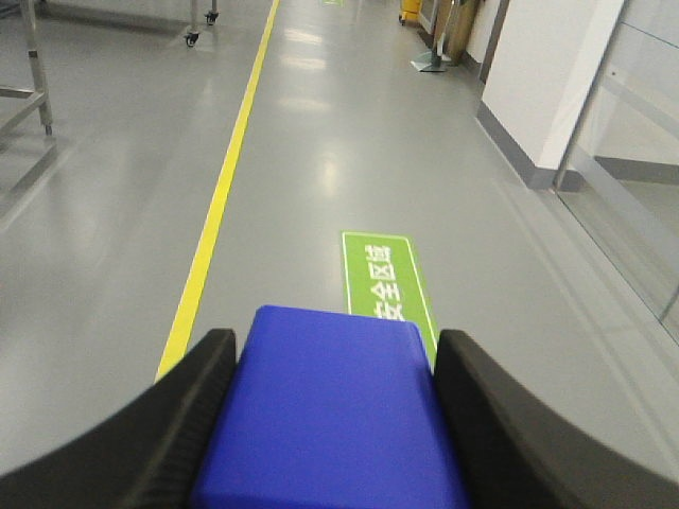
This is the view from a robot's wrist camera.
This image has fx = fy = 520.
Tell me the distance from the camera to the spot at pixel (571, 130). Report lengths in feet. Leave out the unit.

8.0

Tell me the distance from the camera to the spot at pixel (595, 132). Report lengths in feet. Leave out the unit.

7.5

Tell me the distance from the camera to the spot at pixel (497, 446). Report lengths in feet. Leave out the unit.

0.3

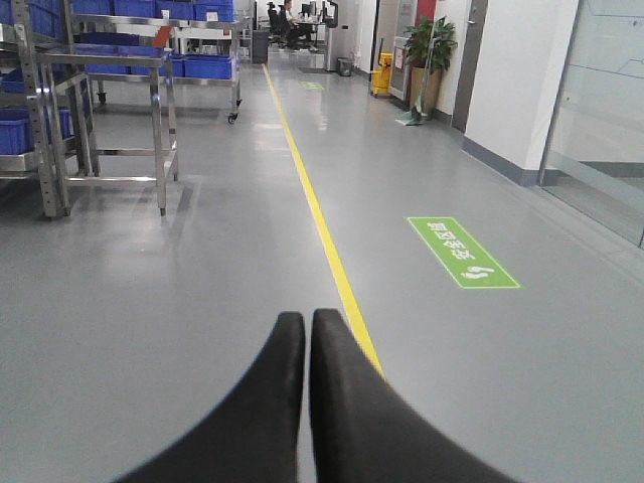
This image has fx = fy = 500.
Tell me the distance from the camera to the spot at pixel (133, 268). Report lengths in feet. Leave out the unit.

6.7

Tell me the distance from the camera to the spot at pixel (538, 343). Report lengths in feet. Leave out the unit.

5.6

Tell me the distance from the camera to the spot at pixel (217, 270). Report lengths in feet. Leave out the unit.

6.7

